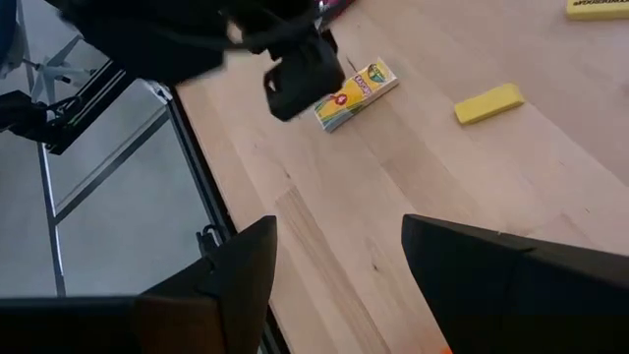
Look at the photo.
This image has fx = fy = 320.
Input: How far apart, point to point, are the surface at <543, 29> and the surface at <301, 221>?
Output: about 303 millimetres
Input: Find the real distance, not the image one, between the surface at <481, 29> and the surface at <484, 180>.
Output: about 158 millimetres
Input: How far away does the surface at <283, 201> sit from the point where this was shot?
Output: about 372 millimetres
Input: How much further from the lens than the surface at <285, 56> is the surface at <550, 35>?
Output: about 85 millimetres
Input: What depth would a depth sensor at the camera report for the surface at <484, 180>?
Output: about 287 millimetres
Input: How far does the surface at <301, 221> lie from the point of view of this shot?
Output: about 356 millimetres
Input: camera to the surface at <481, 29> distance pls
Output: about 323 millimetres
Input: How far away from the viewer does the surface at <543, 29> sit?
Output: about 297 millimetres
